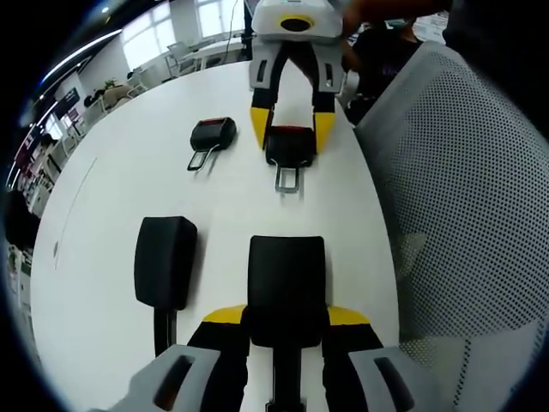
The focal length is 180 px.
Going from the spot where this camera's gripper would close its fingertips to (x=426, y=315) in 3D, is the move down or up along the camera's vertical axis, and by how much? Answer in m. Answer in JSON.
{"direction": "down", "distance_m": 0.031}

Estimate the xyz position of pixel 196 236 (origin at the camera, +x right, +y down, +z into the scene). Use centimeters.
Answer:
(-7.7, 1.6, 14.8)

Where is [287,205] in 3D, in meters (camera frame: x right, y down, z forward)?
(0.004, -0.011, 0.165)

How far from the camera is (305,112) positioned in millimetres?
237

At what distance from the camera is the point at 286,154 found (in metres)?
0.18

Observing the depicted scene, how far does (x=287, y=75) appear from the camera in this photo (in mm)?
319

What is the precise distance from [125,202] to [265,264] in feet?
0.69

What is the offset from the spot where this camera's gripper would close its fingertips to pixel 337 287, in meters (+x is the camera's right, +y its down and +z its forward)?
(0.039, -0.004, 0.016)

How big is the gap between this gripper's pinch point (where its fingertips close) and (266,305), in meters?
0.02

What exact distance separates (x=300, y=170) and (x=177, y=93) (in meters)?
0.41

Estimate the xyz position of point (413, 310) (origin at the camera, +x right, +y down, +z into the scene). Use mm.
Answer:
(126, 89, 126)

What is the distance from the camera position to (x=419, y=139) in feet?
0.45

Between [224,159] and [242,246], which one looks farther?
[224,159]

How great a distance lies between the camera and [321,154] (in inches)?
7.67

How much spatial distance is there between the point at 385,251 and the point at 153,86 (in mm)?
3229

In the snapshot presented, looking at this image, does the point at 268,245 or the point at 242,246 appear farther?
the point at 242,246

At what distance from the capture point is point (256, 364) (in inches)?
4.11

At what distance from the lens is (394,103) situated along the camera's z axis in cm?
16.2

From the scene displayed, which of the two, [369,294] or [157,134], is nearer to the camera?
[369,294]

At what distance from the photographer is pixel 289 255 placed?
11.1 cm

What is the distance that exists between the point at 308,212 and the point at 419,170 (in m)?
0.13

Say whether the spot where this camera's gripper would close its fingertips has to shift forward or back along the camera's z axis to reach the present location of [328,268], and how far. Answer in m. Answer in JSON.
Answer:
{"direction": "forward", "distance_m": 0.024}

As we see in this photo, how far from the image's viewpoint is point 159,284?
0.11m

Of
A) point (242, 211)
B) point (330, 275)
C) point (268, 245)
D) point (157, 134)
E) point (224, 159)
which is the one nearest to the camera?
point (268, 245)

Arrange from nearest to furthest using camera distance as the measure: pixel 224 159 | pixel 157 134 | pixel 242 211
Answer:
pixel 242 211
pixel 224 159
pixel 157 134

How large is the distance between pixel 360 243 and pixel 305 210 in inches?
2.24

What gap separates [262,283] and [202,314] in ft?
0.22
